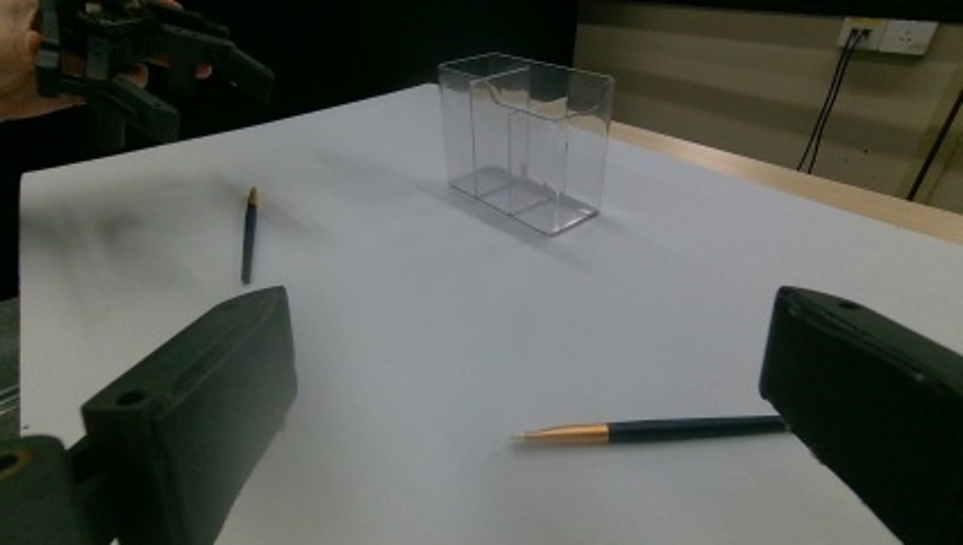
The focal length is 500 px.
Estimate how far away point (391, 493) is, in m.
0.20
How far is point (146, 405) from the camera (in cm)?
5.4
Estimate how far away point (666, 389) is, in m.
0.23
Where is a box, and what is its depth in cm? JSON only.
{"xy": [546, 119], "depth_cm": 30.8}
